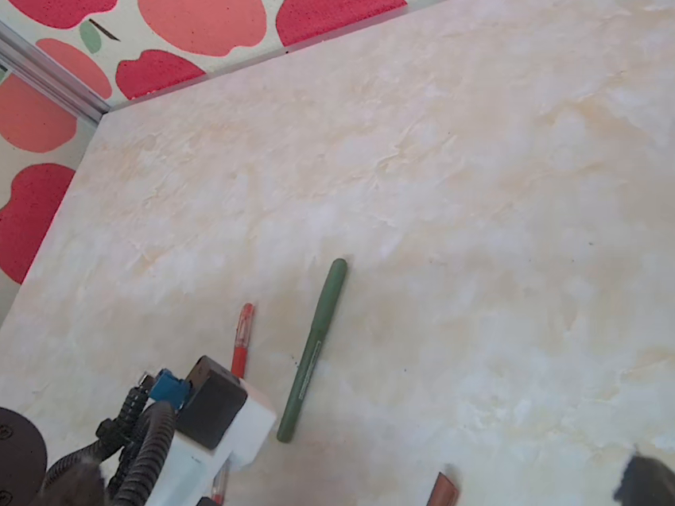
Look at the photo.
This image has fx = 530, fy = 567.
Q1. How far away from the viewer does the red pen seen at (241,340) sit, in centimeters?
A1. About 48.9 cm

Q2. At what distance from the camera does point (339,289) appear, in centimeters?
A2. About 45.7 cm

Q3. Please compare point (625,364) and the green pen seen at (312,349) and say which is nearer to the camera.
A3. Point (625,364)

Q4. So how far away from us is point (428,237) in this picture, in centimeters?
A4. About 42.9 cm

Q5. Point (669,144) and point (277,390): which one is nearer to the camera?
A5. Point (669,144)

